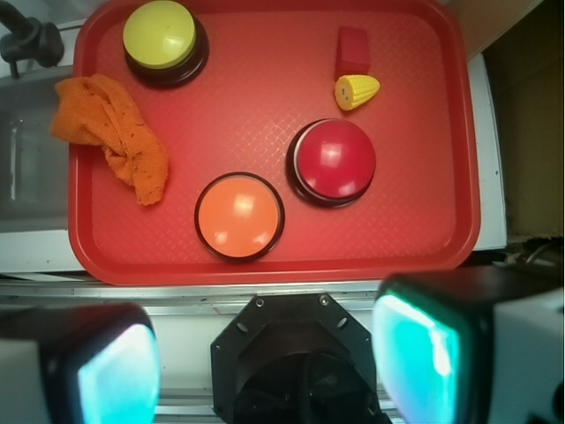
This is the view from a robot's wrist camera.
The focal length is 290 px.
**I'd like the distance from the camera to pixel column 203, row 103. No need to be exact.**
Around 292 mm.

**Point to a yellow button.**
column 161, row 35

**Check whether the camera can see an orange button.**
Yep.

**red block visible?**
Yep.

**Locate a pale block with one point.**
No pale block visible.

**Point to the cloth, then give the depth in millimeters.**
column 109, row 132, 233 mm

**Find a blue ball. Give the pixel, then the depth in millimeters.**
No blue ball visible.

